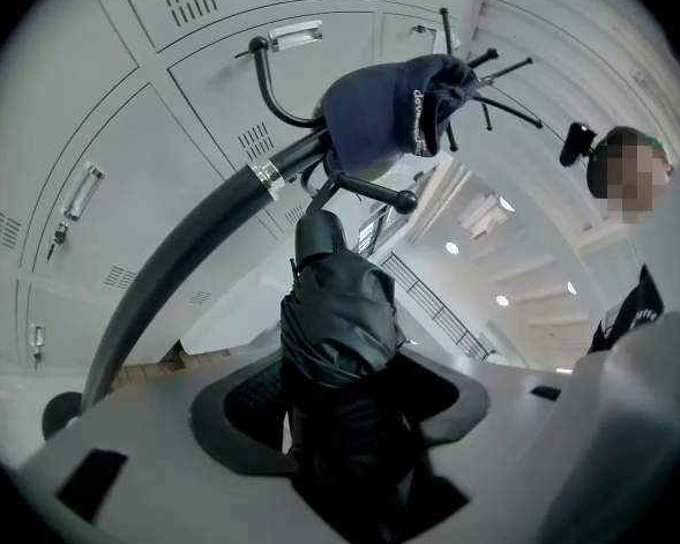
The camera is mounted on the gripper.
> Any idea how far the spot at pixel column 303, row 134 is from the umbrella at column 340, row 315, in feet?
1.4
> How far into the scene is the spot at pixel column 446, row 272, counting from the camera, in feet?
18.8
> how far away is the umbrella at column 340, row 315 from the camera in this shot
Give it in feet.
0.3
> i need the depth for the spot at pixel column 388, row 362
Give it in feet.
0.3
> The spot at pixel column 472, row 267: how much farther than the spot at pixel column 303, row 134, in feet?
15.8
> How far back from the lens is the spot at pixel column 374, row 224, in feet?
12.4
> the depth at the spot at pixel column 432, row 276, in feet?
19.4
